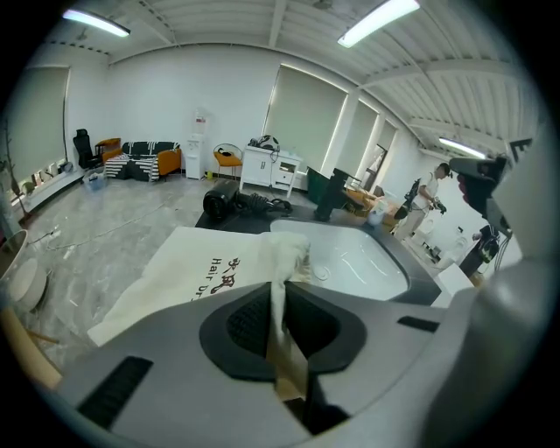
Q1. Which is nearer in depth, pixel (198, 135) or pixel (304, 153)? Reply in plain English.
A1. Pixel (198, 135) sits closer.

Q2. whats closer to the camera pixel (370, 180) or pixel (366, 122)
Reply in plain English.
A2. Pixel (366, 122) is the nearer one.

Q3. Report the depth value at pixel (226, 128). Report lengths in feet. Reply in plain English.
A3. Its depth is about 6.9 ft.

